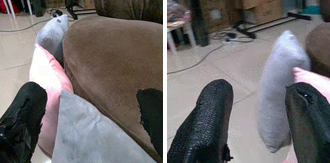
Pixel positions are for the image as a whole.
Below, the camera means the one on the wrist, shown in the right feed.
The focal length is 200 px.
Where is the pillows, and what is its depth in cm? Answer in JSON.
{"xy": [278, 86], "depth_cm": 65.8}
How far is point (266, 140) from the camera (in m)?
0.784
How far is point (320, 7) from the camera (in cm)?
79.2
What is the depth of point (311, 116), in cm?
6.9
